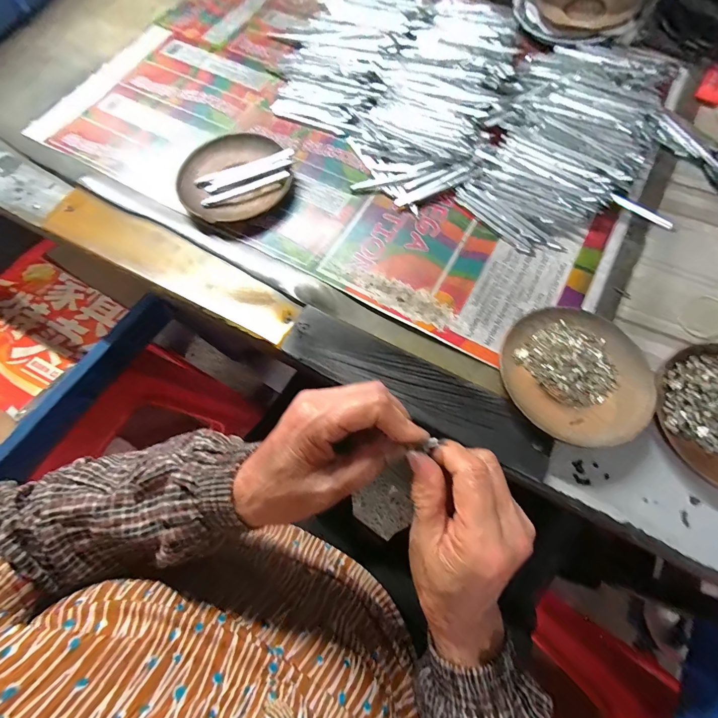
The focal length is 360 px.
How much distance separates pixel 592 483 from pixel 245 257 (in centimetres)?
35.2

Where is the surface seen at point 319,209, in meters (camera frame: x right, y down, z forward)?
(-0.041, -0.155, 0.370)

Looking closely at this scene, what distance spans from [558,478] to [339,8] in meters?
0.570

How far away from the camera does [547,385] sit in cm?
28.5

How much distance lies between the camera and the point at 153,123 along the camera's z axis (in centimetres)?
42.3

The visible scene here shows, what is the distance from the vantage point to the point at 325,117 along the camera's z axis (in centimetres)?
40.5

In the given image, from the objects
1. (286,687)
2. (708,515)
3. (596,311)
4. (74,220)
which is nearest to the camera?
(286,687)

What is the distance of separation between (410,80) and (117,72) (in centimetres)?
36.8

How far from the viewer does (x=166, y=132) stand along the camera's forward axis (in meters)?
0.422

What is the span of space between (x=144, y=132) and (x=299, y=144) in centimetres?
17.7

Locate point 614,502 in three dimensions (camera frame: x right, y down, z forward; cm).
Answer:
(18.9, 10.6, 26.4)

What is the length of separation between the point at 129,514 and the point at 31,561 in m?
0.071

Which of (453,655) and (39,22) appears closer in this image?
(453,655)

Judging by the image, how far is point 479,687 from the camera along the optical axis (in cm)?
20.5

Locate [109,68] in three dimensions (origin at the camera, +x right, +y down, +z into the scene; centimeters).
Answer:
(-31.4, -36.6, 44.9)

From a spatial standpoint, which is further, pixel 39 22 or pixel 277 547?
pixel 39 22

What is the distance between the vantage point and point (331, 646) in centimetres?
25.6

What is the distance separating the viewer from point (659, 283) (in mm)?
327

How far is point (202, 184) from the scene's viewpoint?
0.366m

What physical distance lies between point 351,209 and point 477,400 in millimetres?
228

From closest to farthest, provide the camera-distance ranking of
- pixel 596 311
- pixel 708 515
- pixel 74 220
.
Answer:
pixel 708 515, pixel 596 311, pixel 74 220

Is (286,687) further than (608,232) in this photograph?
No

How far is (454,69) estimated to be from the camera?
370 mm
